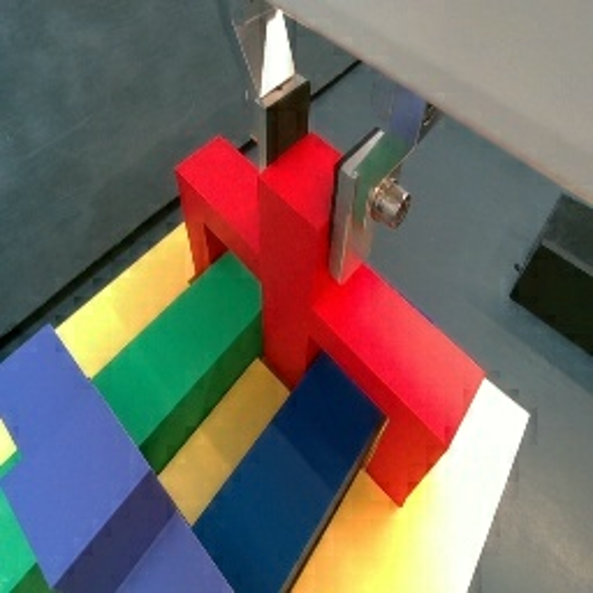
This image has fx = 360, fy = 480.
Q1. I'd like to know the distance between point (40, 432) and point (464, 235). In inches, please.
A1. 13.6 inches

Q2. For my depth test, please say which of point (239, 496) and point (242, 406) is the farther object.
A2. point (242, 406)

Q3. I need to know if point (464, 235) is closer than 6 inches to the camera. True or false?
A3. false

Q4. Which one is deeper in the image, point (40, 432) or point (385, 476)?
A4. point (385, 476)

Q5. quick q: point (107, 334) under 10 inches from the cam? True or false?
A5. true

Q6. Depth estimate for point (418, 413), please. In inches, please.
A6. 4.8 inches

